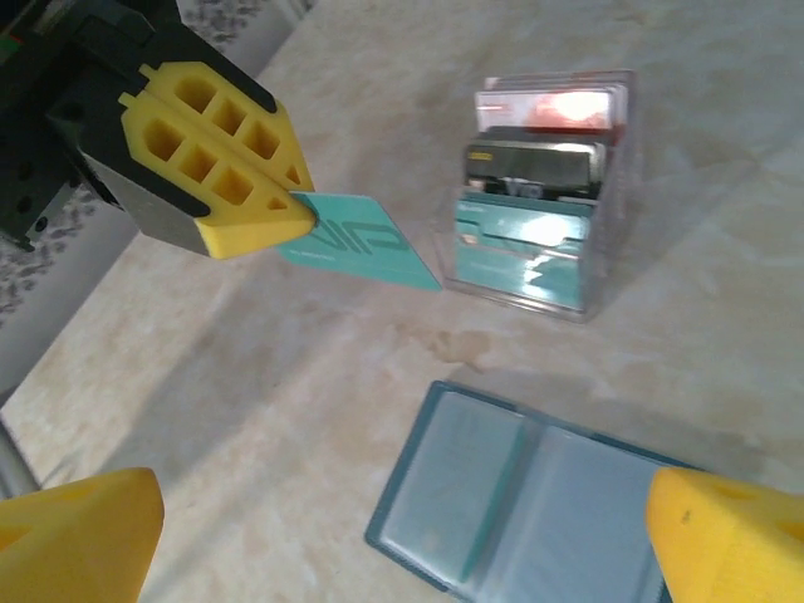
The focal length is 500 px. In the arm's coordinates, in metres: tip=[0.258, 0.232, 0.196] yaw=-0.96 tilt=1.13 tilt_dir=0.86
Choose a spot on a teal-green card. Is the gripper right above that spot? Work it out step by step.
Teal-green card: at (356, 239)
Where the gripper would land: (589, 583)
Offset right in the image ≈ -0.028 m
Offset up in the image ≈ 0.093 m
Image right, in the arm's axes = (cos(yaw), sin(yaw)) = (cos(-0.96), sin(-0.96)) = (0.574, -0.819)
Image up, in the arm's axes = (-sin(yaw), cos(yaw)) = (0.819, 0.574)
Move = offset right × image right + offset up × image up = -0.028 × (0.574, -0.819) + 0.093 × (0.819, 0.574) = (0.060, 0.076) m
Target = tip + move = (0.258, 0.232) + (0.060, 0.076) = (0.318, 0.308) m
Length of the move = √(0.060² + 0.076²) = 0.097 m
Lined up (within 0.02 m)? 0.097 ≥ 0.02, so no
